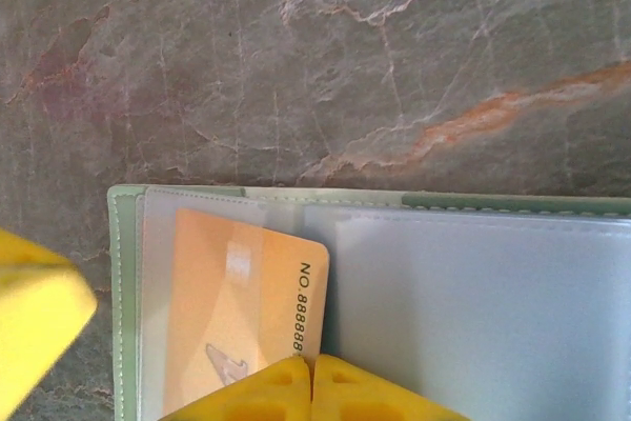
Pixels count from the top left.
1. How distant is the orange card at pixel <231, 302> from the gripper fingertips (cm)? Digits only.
2.9
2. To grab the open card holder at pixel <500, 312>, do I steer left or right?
right
